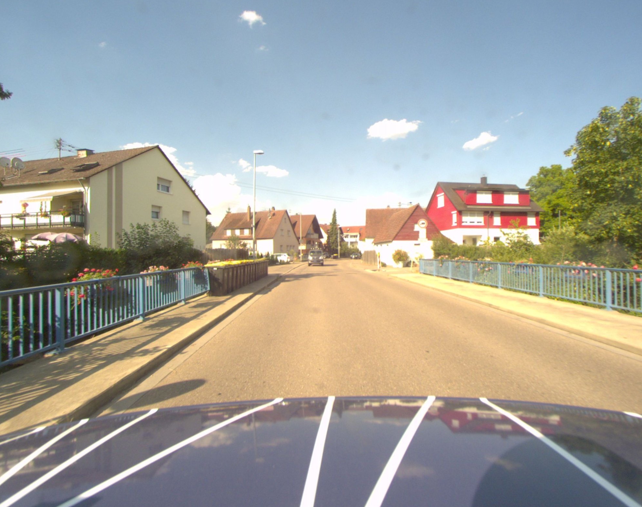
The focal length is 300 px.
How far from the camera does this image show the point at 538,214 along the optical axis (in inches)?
1362

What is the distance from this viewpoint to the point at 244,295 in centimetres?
1121

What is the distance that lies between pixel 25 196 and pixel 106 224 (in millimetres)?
6958

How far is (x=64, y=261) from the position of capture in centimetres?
1359

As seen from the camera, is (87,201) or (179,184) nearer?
(87,201)

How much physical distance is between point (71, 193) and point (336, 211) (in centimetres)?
6189

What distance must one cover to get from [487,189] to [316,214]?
1796 inches

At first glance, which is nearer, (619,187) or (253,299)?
(253,299)

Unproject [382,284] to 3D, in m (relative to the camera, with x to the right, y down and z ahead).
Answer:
(3.15, 1.56, 14.84)

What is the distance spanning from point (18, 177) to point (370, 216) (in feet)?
151

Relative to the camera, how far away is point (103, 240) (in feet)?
73.5

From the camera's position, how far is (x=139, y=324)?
6.44 metres

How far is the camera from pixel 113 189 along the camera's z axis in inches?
909

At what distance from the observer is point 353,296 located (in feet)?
35.0

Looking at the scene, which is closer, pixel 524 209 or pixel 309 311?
pixel 309 311

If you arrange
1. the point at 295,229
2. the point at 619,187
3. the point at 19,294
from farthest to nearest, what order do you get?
the point at 295,229 > the point at 19,294 > the point at 619,187

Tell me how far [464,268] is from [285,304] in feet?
28.6

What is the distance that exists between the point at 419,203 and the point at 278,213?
28.6 metres

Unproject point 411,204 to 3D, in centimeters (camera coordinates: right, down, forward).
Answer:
(1155, -624, 3681)

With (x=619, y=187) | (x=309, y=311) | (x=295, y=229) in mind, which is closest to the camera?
(x=309, y=311)

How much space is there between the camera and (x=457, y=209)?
111 ft

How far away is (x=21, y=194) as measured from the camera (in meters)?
23.5

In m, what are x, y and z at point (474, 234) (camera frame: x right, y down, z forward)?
(18.42, -2.22, 34.44)
